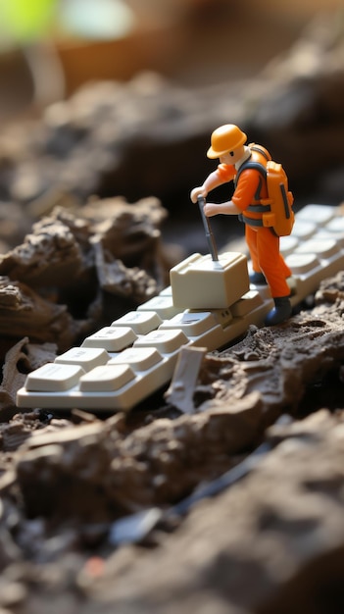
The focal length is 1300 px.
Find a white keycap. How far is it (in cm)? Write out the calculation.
Position in the image: (54, 378)
Edge pixels: (25, 383), (83, 373)
Size in the image = sqrt((83 - 25)^2 + (383 - 373)^2) = 59 px
Physical size ≈ 1.3 cm
Distance = focal length * physical size / size in the image = 1300 * 1.3 / 59 = 28.6 cm
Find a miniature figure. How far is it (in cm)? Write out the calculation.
Position in the image: (252, 210)
Edge pixels: (222, 126), (287, 318)
Size in the image = sqrt((287 - 222)^2 + (318 - 126)^2) = 203 px
Physical size ≈ 4.9 cm
Distance = focal length * physical size / size in the image = 1300 * 4.9 / 203 = 31.4 cm
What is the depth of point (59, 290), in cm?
35.6
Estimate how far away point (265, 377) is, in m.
0.282
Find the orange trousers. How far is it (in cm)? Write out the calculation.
Position in the image: (268, 259)
Edge pixels: (247, 224), (284, 295)
Size in the image = sqrt((284 - 247)^2 + (295 - 224)^2) = 80 px
Physical size ≈ 2.0 cm
Distance = focal length * physical size / size in the image = 1300 * 2.0 / 80 = 32.5 cm
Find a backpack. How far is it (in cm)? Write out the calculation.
Position in the image: (274, 191)
Edge pixels: (255, 143), (286, 234)
Size in the image = sqrt((286 - 255)^2 + (234 - 143)^2) = 96 px
Physical size ≈ 2.3 cm
Distance = focal length * physical size / size in the image = 1300 * 2.3 / 96 = 31.1 cm
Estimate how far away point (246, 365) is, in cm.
28.6
